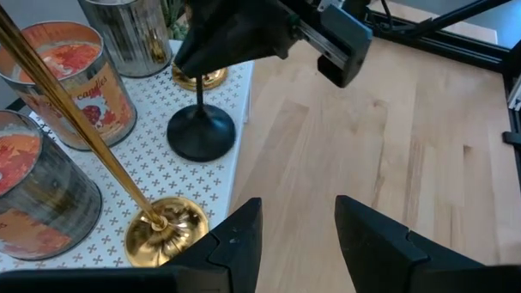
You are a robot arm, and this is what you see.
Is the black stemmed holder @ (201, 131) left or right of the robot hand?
left
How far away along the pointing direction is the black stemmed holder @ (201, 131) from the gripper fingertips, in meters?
0.161
